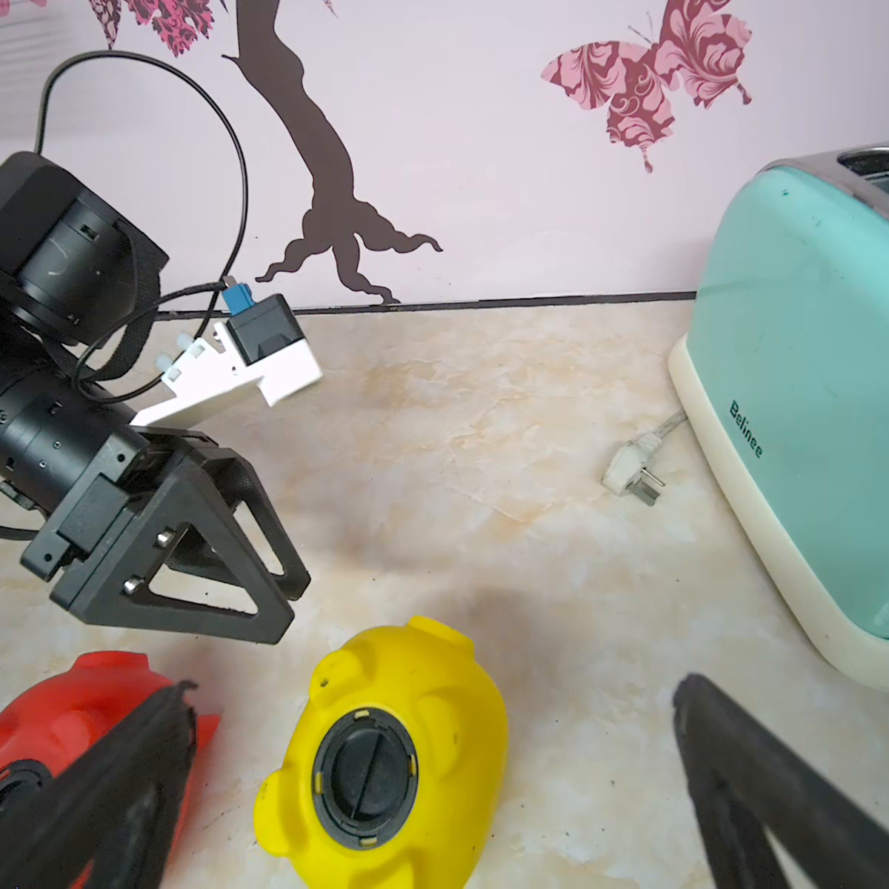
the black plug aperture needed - 45mm
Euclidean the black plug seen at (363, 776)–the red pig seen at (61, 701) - 162mm
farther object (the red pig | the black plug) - the red pig
